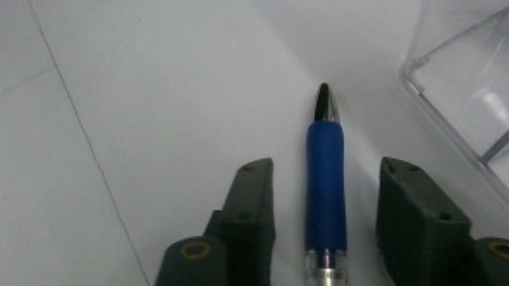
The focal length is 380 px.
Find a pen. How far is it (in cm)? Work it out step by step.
Pixel: (325, 242)
Edge pixels: (306, 229), (344, 229)
Apparent span = 344 - 306 = 38 px
Physical span ≈ 1.0 cm
Distance from the camera = focal length · physical span / apparent span = 380 · 1.0 / 38 = 10.0 cm
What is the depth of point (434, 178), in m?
0.114
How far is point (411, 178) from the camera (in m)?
0.084
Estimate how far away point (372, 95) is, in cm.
12.6
